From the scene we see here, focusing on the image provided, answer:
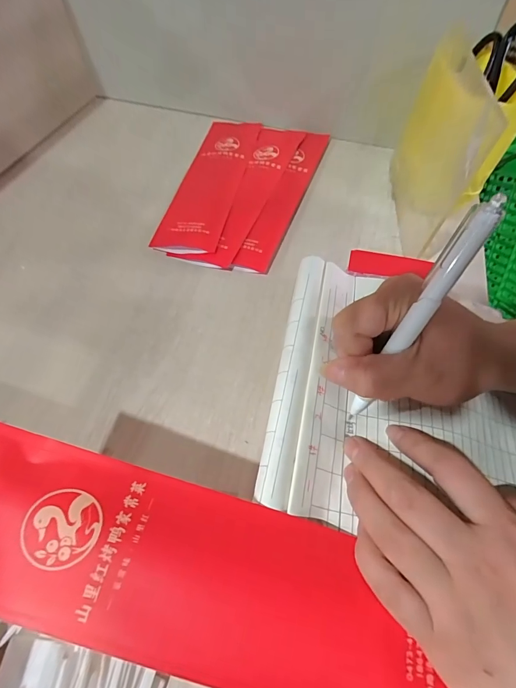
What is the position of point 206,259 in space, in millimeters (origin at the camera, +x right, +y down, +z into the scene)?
(-55, -90, 368)

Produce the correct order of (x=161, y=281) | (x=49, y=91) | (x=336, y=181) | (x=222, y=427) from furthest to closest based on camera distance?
1. (x=49, y=91)
2. (x=336, y=181)
3. (x=161, y=281)
4. (x=222, y=427)

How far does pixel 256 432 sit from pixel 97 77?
58.8cm

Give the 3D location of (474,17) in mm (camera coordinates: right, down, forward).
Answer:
(259, -390, 415)

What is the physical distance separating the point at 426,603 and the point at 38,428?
0.921 feet

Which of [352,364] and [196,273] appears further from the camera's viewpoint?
[196,273]

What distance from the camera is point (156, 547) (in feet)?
0.556

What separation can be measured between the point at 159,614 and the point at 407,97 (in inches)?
22.99

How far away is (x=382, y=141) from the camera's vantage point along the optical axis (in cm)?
52.9

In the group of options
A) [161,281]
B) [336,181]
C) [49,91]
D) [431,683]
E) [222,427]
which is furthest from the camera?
[49,91]

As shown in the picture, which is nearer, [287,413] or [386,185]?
[287,413]

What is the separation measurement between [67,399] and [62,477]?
126mm

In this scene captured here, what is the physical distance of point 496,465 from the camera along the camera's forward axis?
0.763 feet

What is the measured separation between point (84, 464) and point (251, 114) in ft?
1.785

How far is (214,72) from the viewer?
485mm

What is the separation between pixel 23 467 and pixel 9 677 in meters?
0.100

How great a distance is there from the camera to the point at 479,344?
0.195 metres

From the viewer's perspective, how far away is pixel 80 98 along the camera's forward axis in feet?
1.776

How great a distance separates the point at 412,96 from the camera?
452mm

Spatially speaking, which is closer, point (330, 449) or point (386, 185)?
point (330, 449)

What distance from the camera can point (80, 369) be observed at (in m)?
0.305

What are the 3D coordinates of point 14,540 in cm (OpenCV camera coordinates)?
(-11.4, 9.2, 16.3)

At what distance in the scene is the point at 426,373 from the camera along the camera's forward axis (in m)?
0.189
